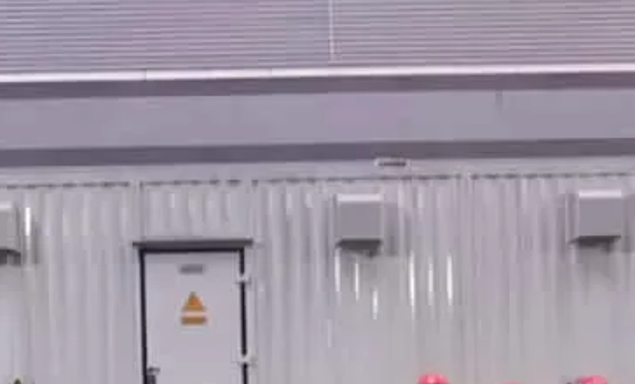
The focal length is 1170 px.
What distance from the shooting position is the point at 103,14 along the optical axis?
18.0 m

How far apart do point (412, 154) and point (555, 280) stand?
4418 mm

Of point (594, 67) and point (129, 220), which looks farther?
point (594, 67)

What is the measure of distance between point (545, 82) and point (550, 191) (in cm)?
443

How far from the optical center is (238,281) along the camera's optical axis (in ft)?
32.4

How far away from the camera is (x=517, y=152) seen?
14.3 m

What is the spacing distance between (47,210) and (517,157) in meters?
6.46

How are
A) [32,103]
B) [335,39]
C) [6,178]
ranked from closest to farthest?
[6,178] → [32,103] → [335,39]

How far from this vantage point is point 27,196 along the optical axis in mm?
9804

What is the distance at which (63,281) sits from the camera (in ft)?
32.0

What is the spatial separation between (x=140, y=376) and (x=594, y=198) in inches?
161

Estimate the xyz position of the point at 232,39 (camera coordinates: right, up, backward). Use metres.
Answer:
(-1.30, 2.30, -18.05)

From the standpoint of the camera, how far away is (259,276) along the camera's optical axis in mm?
9887

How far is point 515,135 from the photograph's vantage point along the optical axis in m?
14.2

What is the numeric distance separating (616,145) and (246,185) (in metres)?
6.15

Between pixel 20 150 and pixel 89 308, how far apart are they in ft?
16.3

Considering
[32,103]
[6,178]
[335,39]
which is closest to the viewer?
[6,178]

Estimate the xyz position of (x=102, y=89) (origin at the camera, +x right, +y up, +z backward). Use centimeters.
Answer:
(-260, 122, -1420)

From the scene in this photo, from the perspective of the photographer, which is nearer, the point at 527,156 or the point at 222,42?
the point at 527,156

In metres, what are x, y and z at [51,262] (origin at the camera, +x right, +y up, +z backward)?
(-2.24, -0.59, -9.77)

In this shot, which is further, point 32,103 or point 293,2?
point 293,2

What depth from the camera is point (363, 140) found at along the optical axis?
1418cm

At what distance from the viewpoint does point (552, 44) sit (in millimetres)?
18155
